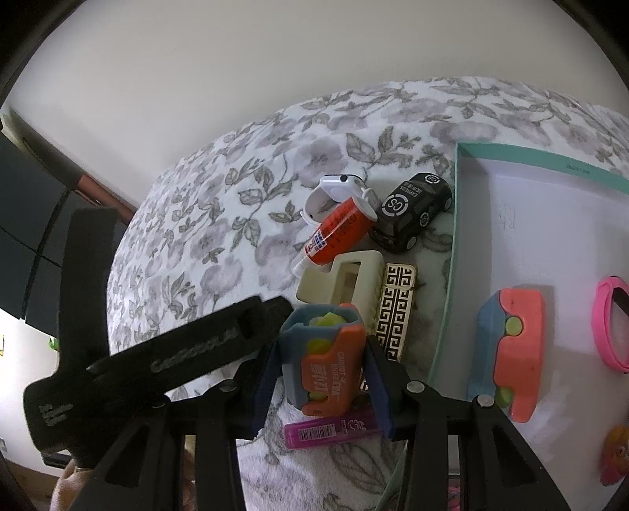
<question>From where this photo was taken, how far away is the magenta box seen at (x=330, y=431)? Answer in a sentence.</question>
<answer>The distance from the camera to the magenta box seen at (x=330, y=431) is 0.122 m.</answer>
<question>Tell me the distance from the viewpoint to the gold patterned lighter seen at (x=393, y=311). Answer in a sentence.</question>
<answer>The gold patterned lighter seen at (x=393, y=311) appears at a camera distance of 0.136 m.</answer>
<question>The spot at (x=195, y=234) — depth? Answer in a sentence.</question>
<answer>The camera's distance to the spot at (x=195, y=234) comes out to 0.314 m.</answer>
<question>Work out how far the black toy car seen at (x=417, y=208) is from the camera's viewpoint. Answer in a sentence.</question>
<answer>The camera sees the black toy car seen at (x=417, y=208) at a depth of 0.145 m.</answer>
